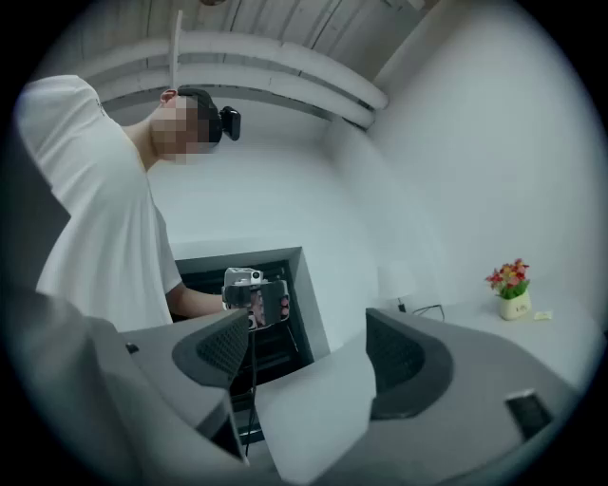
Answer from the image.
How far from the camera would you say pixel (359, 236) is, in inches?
Estimated at 43.2 inches.
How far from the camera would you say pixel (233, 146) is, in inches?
Estimated at 39.1 inches.
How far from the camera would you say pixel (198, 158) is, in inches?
Estimated at 32.4 inches.
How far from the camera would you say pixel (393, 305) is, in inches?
Estimated at 36.6 inches.
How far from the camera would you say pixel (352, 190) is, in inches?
Estimated at 48.6 inches.
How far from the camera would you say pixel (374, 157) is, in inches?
Estimated at 38.8 inches.
